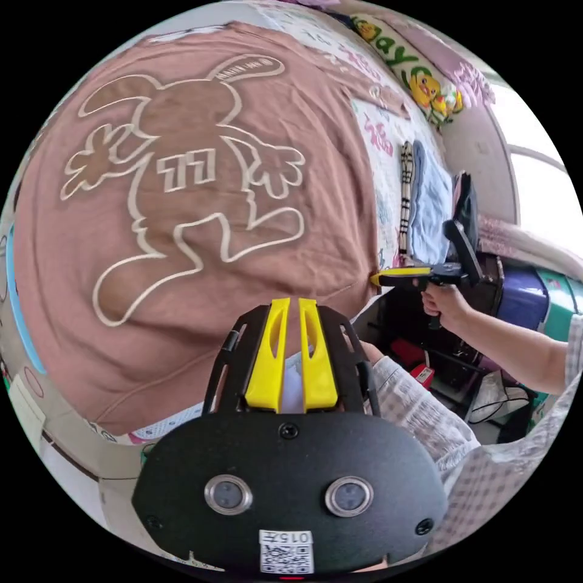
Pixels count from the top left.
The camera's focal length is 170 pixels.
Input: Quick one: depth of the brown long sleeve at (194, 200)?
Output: In camera coordinates, the brown long sleeve at (194, 200) has a depth of 5.2 in.
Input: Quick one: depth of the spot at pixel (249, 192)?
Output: In camera coordinates, the spot at pixel (249, 192) has a depth of 6.2 in.
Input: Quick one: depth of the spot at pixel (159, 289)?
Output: In camera coordinates, the spot at pixel (159, 289) has a depth of 5.3 in.
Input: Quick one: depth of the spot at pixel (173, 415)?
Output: In camera coordinates, the spot at pixel (173, 415) has a depth of 6.2 in.
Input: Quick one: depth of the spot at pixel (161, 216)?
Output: In camera coordinates, the spot at pixel (161, 216) has a depth of 4.7 in.
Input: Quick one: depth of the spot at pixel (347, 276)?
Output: In camera coordinates, the spot at pixel (347, 276) has a depth of 9.9 in.
